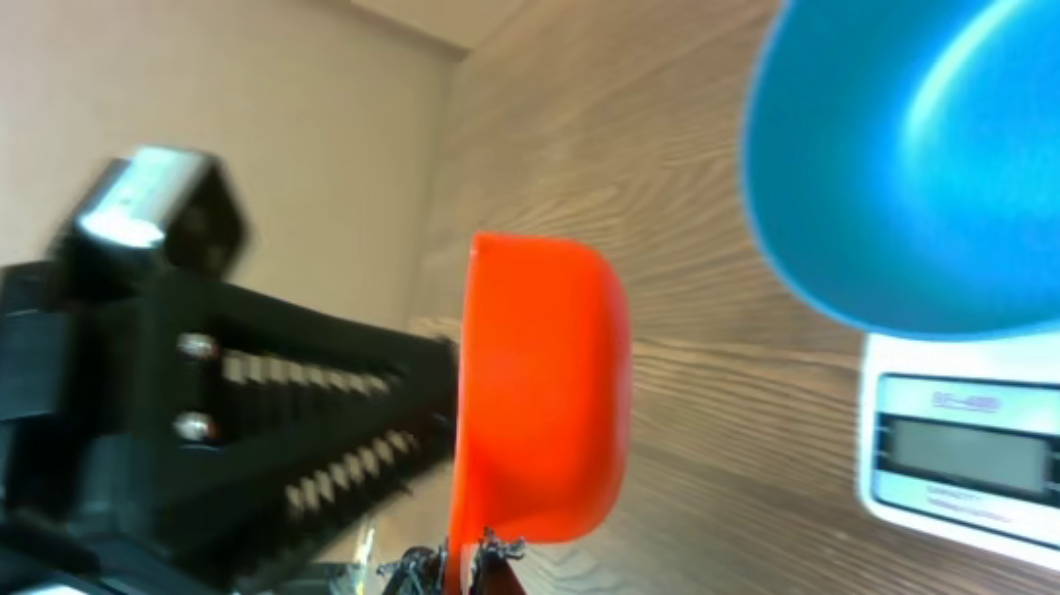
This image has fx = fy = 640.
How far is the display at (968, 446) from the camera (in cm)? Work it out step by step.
Real span ≈ 1.9 cm
Edge pixels: (963, 479), (972, 429)
Span in pixels = √((972 - 963)² + (479 - 429)²) = 51 px
Distance = focal length × real span / span in pixels = 640 × 1.9 / 51 = 23.8 cm
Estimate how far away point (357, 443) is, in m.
0.145
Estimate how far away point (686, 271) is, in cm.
41.8
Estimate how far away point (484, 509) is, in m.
0.104
